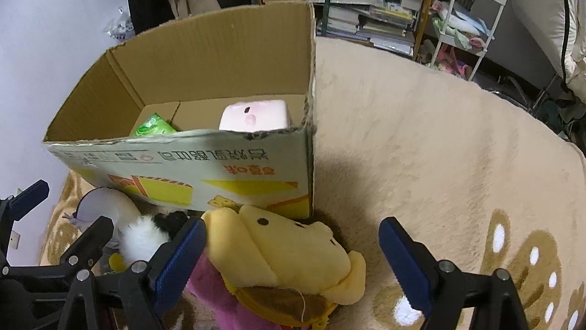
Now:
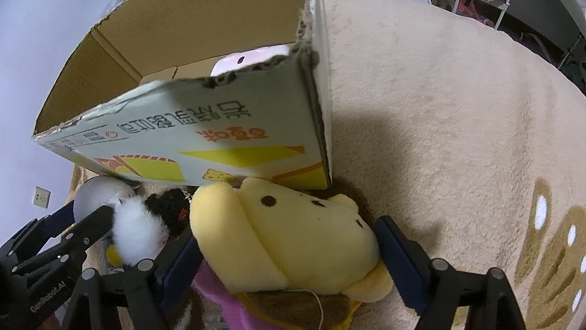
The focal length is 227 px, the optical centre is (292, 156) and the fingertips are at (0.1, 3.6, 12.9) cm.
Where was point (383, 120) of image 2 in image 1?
[356, 165]
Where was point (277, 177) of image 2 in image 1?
[271, 205]
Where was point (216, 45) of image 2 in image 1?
[220, 88]
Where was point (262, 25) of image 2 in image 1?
[262, 78]
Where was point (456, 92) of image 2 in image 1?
[421, 141]
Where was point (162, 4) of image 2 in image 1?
[177, 43]
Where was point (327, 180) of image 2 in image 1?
[310, 210]
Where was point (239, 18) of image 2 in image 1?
[243, 69]
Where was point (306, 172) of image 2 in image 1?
[294, 202]
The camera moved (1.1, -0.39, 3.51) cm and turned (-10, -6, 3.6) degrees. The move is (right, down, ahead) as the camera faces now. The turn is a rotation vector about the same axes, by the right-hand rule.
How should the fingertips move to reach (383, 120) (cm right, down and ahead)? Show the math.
Same point in image 1: (356, 165)
Lens distortion: small
With the camera's turn undone = (356, 165) rotated by (10, 6, -3.6) degrees = (383, 120)
Shift in x = 383 - 383 = 0 px, too small to triangulate
Depth ~ 15.5 cm
Right of the camera ~ 6.6 cm
Down from the camera ~ -2.6 cm
Offset = (right, down, depth) - fingertips = (6.6, -2.6, 15.5) - (0.1, 3.6, 12.9) = (6.5, -6.2, 2.6) cm
Between the fingers? no
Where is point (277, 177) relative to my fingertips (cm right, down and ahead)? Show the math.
Same point in image 1: (271, 205)
Lens distortion: small
With the camera's turn undone = (271, 205) rotated by (10, 6, -3.6) degrees = (297, 165)
Shift in x = 297 - 277 = 20 px
Pixels from centre = 297 - 292 = 5 px
Depth = (focal length * move right - pixels from centre * move ahead) / shift = (227 * 1.1 - 5 * 3.51) / 20 = (249.7 - 17.55) / 20 = 232.15 / 20 = 11.6 cm
Right of the camera = (x - centre x) * depth / focal length = (277 - 292) * 11.6 / 227 = -0.8 cm
Down from the camera = (y - centre y) * depth / focal length = (177 - 156) * 11.6 / 227 = 1.1 cm
Offset = (right, down, depth) - fingertips = (-0.8, 1.1, 11.6) - (0.1, 3.6, 12.9) = (-0.9, -2.5, -1.3) cm
Between the fingers? no
